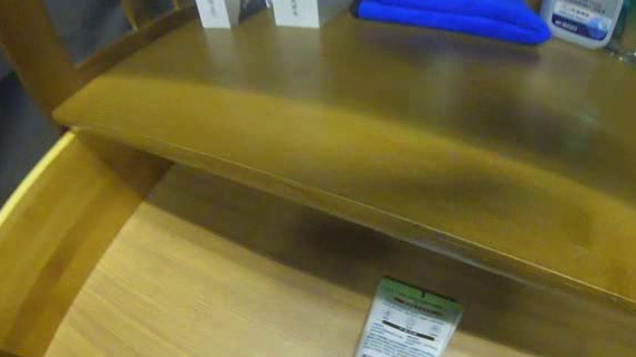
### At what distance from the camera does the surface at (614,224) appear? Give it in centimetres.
~10.7cm

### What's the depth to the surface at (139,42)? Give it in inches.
~10.0in

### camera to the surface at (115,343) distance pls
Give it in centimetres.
~19.8cm

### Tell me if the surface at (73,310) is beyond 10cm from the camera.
yep

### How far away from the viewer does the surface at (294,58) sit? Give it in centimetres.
~20.6cm

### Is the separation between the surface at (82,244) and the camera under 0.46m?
yep

